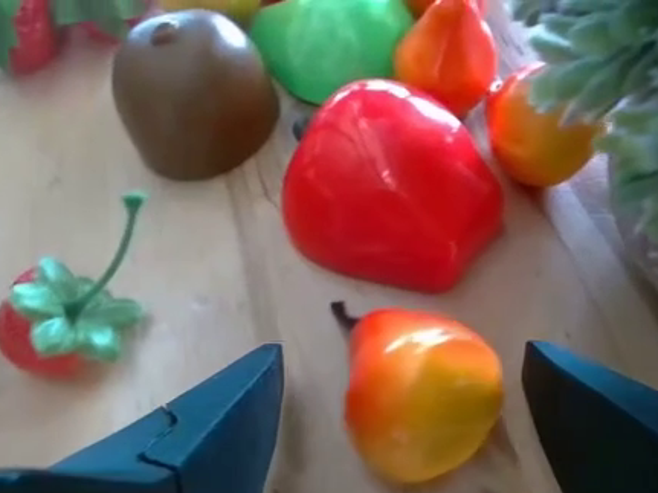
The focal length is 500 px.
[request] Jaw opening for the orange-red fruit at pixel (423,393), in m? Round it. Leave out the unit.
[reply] 0.03
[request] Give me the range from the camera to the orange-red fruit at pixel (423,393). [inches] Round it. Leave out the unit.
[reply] 3
